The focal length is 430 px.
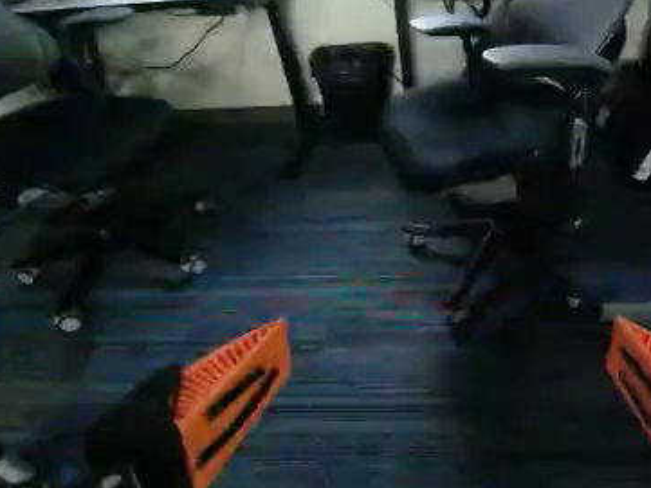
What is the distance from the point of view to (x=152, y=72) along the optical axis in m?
2.532

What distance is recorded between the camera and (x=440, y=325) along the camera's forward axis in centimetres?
124.5

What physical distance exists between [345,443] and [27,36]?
4.781ft

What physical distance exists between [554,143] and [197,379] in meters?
0.959

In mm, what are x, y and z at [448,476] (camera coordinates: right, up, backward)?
(272, -525, -941)

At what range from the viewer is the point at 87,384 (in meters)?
1.414

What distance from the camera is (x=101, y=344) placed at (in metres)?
1.519

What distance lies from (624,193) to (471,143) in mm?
973

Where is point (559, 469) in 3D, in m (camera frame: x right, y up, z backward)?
(0.515, -0.509, -0.874)

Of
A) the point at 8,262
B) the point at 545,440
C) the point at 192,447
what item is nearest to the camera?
the point at 192,447

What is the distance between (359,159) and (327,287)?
2.675 ft

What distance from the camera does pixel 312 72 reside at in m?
2.092

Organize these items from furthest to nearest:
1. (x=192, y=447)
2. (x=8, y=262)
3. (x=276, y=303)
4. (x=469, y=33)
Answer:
1. (x=8, y=262)
2. (x=276, y=303)
3. (x=469, y=33)
4. (x=192, y=447)

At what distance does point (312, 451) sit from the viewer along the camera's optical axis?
108.1cm

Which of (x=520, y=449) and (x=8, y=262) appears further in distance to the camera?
(x=8, y=262)

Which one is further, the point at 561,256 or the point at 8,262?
the point at 8,262

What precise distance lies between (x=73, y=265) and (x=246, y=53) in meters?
1.255

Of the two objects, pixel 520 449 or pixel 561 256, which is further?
pixel 561 256

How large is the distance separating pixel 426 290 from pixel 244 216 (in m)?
0.864

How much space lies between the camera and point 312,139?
2.276 metres

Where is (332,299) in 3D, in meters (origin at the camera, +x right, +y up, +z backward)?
(0.029, -0.179, -1.429)

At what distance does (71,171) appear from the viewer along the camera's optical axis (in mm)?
1318

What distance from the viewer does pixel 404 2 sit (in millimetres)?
1819
